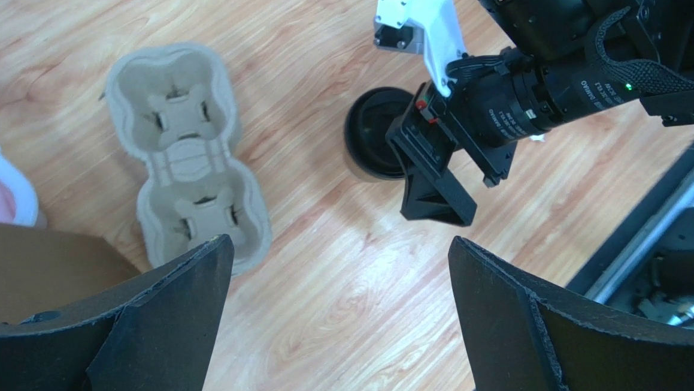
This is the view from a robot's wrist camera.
The pulp cup carrier at (186,158) sits 33.6 cm from the camera.
The camera sees the spot at pixel (81,112) at a depth of 40.5 cm.
The estimated distance from the pulp cup carrier at (186,158) to the spot at pixel (620,286) is 51.8 cm.
From the lens, the spot at pixel (91,141) is about 40.2 cm away.
Comparing the spot at pixel (473,134) with the spot at pixel (620,286), the nearer to the camera is the spot at pixel (473,134).
Comparing the spot at pixel (668,110) with the spot at pixel (646,123), the nearer to the camera is the spot at pixel (668,110).
Along the camera's viewing axis, the spot at pixel (502,307) is 10.0 cm out.
The straight-line distance between the spot at pixel (668,110) and the spot at pixel (502,307) is 17.6 cm.
